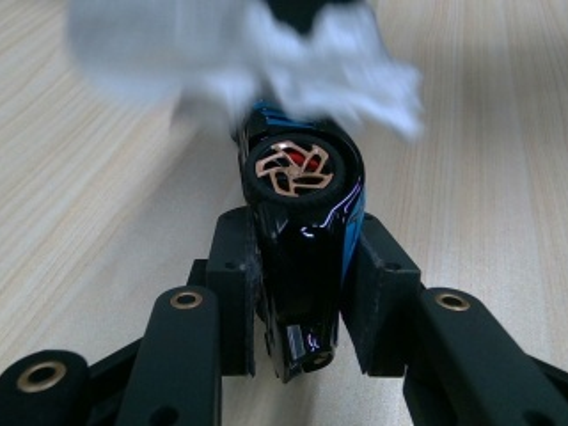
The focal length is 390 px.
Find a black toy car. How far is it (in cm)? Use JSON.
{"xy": [300, 162], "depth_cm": 7.5}
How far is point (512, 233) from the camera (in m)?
0.154
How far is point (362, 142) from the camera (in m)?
0.187
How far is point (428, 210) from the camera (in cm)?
16.1
